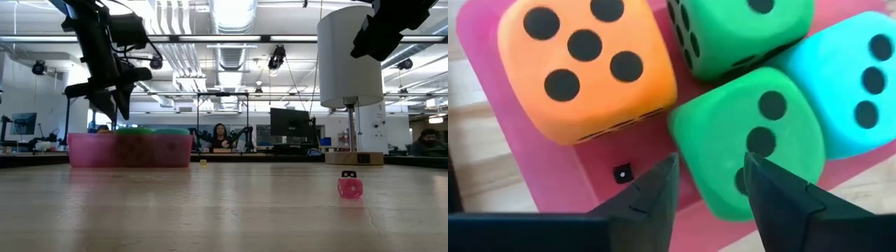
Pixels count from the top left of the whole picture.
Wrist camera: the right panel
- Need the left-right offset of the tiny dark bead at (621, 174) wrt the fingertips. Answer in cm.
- 6.7 centimetres left
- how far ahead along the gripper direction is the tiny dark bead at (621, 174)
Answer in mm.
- 74 millimetres
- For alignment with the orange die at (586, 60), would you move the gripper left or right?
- left
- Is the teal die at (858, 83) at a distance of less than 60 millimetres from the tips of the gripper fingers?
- nope
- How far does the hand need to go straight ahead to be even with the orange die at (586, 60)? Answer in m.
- 0.027 metres
